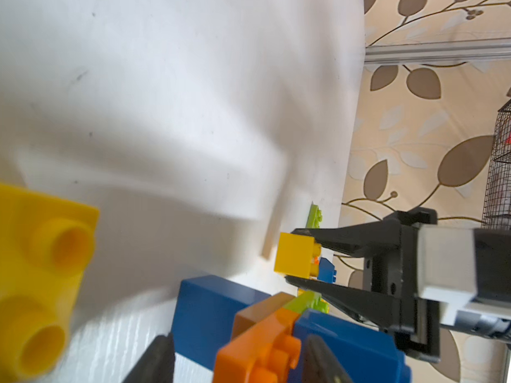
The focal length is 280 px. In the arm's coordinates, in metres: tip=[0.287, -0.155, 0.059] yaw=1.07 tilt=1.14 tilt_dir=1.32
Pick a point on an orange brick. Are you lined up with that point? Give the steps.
Orange brick: pixel (251, 380)
Going straight down, the gripper lands at: (239, 349)
Gap right in the picture ≈ -0.018 m (measured parallel to the ground, though from here the point appears right of the landing spot)
Gap up in the picture ≈ 0.010 m (measured parallel to the ground, though from here the point appears below the landing spot)
Picture right, in the arm's axes = (cos(yaw), sin(yaw)) = (cos(1.07), sin(1.07)) = (0.480, 0.877)
Picture up, in the arm's axes = (-sin(yaw), cos(yaw)) = (-0.877, 0.480)
Move = gap right · picture right + gap up · picture up = -0.018 · (0.480, 0.877) + 0.010 · (-0.877, 0.480) = (-0.017, -0.011) m
Goal = tip + move = (0.287, -0.155) + (-0.017, -0.011) = (0.270, -0.166) m
Length of the move = √((-0.017)² + (-0.011)²) = 0.02025 m
Lined up (within 0.02 m)? 0.02025 ≥ 0.02, so no
